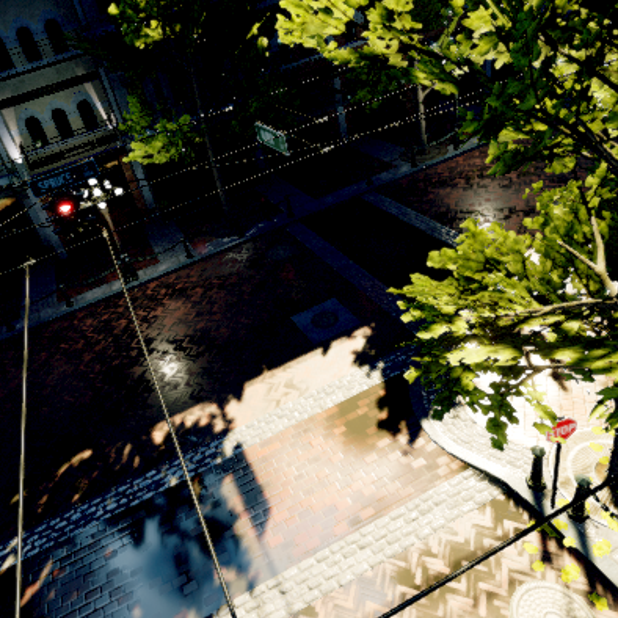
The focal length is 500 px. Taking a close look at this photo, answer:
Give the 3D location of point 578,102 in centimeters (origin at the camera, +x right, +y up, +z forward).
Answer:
(191, 151, 380)

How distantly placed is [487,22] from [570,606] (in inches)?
295

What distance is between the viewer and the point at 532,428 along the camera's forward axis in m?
9.86

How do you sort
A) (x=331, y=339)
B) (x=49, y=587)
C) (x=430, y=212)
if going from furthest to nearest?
(x=430, y=212) > (x=331, y=339) > (x=49, y=587)

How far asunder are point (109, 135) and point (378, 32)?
53.8ft

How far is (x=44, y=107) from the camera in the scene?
1637 cm

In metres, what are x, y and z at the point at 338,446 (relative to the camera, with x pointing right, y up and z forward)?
(0.48, -2.59, 10.23)

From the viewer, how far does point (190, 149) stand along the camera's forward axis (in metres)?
14.9

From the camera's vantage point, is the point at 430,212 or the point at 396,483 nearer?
the point at 396,483

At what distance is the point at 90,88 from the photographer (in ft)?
55.1

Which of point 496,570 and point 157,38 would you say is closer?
point 496,570

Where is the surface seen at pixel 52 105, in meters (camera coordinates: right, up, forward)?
(-9.31, 7.39, 16.45)

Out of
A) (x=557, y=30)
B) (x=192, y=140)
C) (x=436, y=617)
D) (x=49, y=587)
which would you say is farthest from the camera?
(x=192, y=140)

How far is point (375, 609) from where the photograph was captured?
26.1 ft

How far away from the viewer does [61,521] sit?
9.70 m

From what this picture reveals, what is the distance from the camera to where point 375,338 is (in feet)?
41.1

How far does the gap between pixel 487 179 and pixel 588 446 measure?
36.3ft

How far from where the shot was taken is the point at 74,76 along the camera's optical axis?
16341 mm

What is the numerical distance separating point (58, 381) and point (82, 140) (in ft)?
31.7

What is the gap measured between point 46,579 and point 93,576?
2.98ft

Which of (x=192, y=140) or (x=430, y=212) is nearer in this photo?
(x=192, y=140)

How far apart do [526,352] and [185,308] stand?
29.3 feet

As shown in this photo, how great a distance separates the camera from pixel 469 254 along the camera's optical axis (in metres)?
7.52
